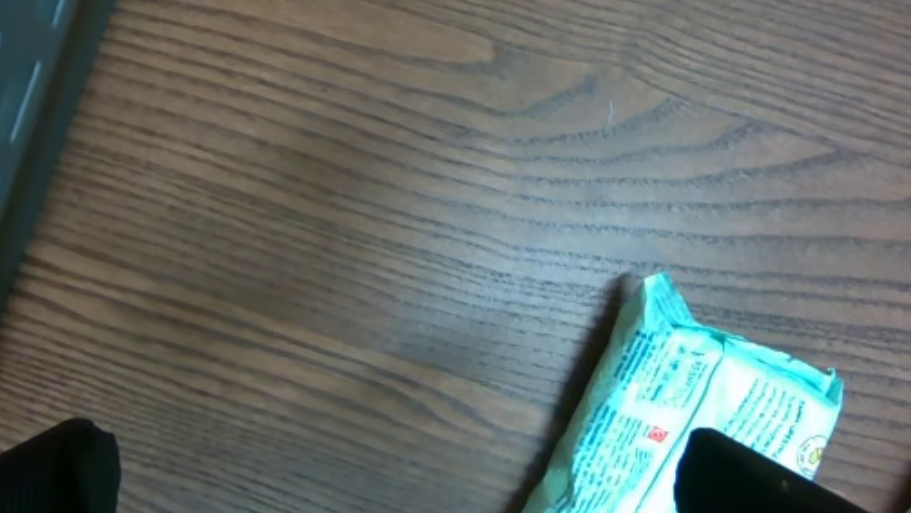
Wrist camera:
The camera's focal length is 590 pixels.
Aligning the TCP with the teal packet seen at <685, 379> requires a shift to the right.
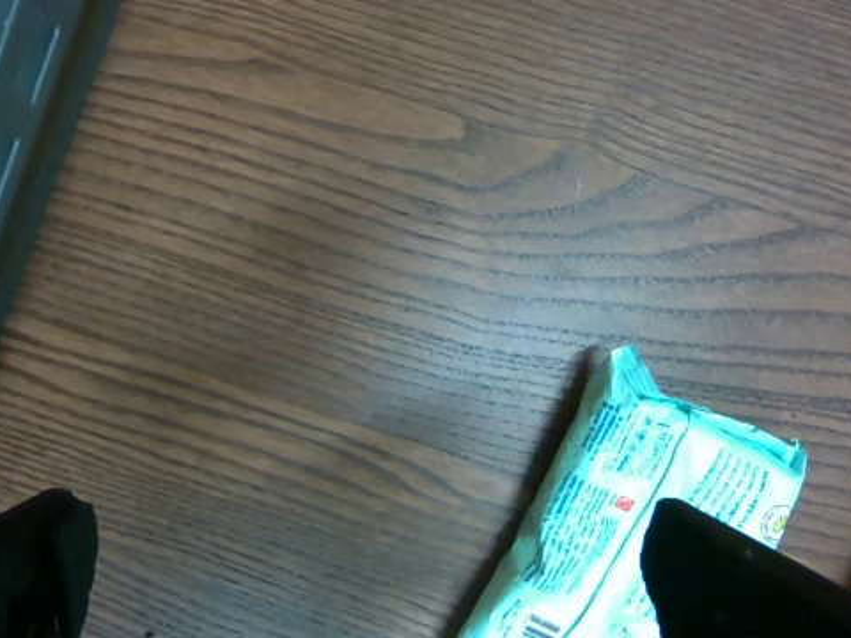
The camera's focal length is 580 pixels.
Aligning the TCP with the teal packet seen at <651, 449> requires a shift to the right.
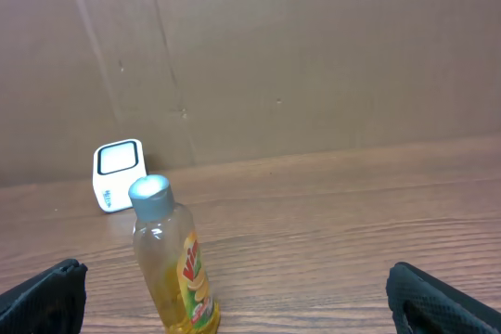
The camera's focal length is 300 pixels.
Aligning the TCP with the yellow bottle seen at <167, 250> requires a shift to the left.
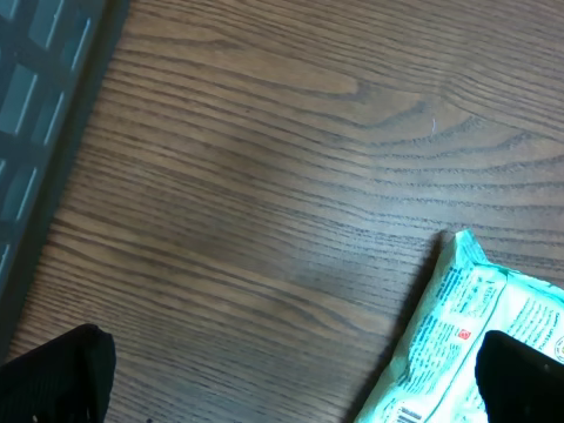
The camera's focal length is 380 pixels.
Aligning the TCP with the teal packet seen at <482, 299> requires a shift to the right.
